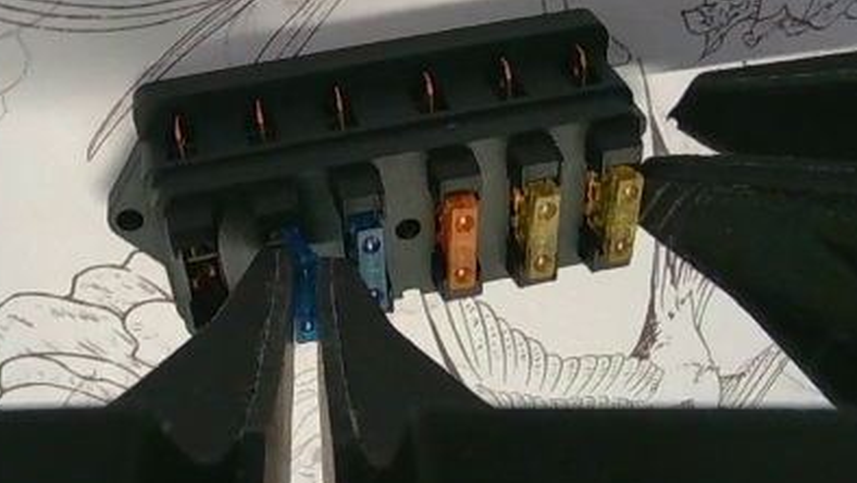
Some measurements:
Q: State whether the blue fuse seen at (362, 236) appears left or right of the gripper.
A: right
